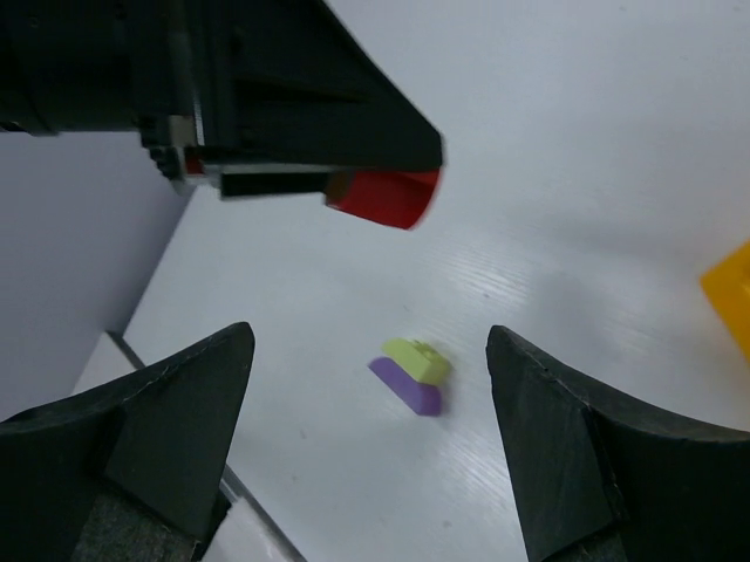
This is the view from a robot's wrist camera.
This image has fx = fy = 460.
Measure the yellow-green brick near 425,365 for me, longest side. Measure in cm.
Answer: 5.2 cm
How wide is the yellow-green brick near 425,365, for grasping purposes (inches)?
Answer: 1.2 in
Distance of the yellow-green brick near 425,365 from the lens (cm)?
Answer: 35.7 cm
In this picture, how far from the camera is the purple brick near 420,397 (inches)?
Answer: 13.9 in
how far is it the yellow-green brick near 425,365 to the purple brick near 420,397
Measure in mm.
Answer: 24 mm
